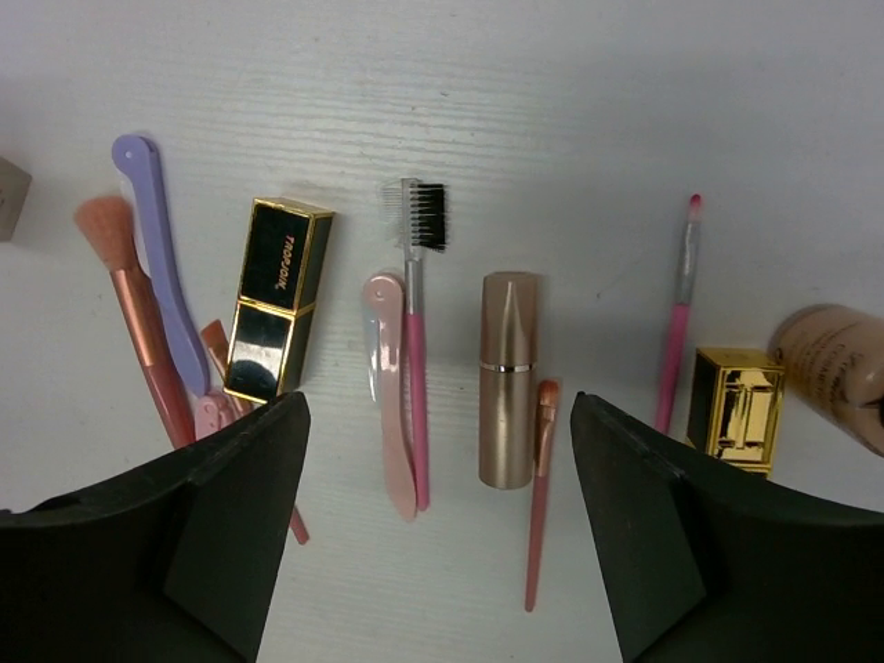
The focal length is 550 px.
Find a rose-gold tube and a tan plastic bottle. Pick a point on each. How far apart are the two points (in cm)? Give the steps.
Rose-gold tube: at (507, 358), depth ≈ 19.2 cm
Tan plastic bottle: at (830, 344), depth ≈ 16.5 cm
Offset across the image ≈ 9.6 cm
Depth offset = 19.2 - 16.5 = 2.7 cm
Straight-line distance = sqrt(offset across the image^2 + depth offset^2) = sqrt(9.6^2 + 2.7^2) = 10.0 cm
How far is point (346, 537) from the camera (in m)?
0.238
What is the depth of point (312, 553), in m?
0.242
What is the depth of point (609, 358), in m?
0.205
